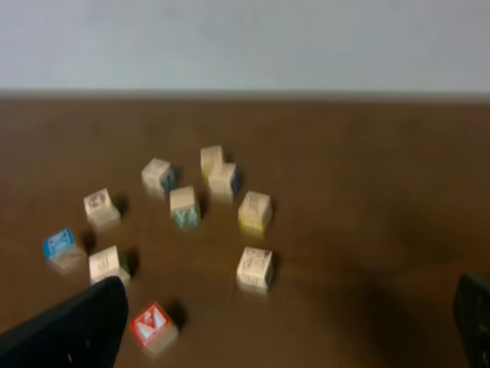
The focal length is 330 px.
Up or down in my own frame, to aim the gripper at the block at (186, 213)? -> In the gripper frame, the vertical direction toward the block at (186, 213) is down.
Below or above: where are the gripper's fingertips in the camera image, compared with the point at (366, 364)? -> The gripper's fingertips appear above the point at (366, 364) in the camera image.
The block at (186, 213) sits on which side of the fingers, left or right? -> Relative to the end effector, the block at (186, 213) falls on the left.
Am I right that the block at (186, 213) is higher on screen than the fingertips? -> Yes.
